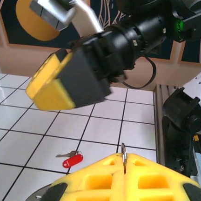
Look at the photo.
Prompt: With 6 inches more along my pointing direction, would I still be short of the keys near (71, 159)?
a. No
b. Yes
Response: b

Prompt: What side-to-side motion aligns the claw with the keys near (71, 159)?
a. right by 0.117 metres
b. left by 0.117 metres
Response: b

